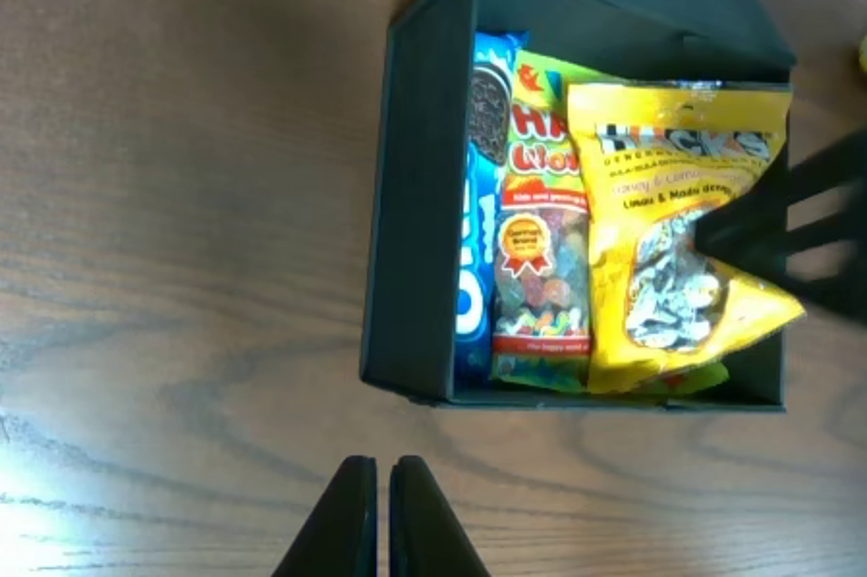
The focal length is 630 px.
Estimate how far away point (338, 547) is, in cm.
6.5
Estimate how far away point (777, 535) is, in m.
0.418
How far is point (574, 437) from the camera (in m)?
0.356
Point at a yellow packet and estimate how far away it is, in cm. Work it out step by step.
Pixel: (680, 145)
Opposite edges: (678, 87), (693, 366)
Size in pixels = √((693 - 678)² + (366 - 87)²) = 279 px
Real size ≈ 14.3 cm
Depth = focal length · real size / size in pixels = 630 · 14.3 / 279 = 32.3 cm
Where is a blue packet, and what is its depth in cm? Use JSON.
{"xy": [497, 49], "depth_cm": 29.4}
